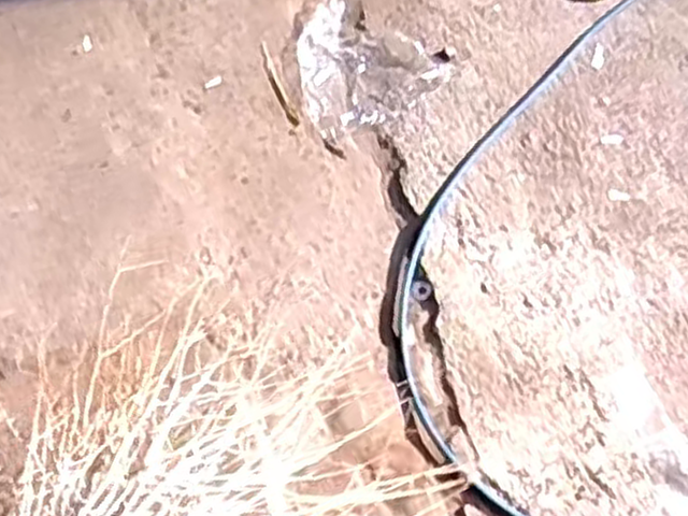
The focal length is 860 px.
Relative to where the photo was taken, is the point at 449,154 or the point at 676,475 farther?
the point at 449,154

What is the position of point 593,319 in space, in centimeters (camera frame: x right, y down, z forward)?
(46.7, 11.6, 160.8)

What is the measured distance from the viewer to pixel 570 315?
160.7cm

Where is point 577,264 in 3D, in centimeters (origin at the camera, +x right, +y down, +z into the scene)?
(45.2, 1.4, 166.1)

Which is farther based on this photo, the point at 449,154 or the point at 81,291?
the point at 449,154

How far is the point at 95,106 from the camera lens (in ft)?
5.679

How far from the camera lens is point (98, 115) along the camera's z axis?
1.724 m

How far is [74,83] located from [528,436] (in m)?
1.126

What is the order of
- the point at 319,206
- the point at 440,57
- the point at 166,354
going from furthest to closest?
the point at 440,57, the point at 319,206, the point at 166,354

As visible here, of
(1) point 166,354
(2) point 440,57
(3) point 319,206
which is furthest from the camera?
(2) point 440,57

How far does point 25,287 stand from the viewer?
1.549 metres

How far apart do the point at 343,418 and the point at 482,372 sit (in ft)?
0.873

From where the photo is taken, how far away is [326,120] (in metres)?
1.796

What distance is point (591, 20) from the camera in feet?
6.354

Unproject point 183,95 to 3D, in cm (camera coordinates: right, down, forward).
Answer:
(-33.5, -33.9, 178.7)

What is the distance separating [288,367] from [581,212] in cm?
66.8

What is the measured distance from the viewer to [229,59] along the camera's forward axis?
1.847 meters

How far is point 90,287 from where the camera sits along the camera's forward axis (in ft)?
5.033

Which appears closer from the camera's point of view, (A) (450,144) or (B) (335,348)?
(B) (335,348)

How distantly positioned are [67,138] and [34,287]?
322 millimetres

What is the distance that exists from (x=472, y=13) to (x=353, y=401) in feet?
3.115

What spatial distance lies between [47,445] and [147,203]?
78.6 cm

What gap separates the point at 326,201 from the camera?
1.702 metres
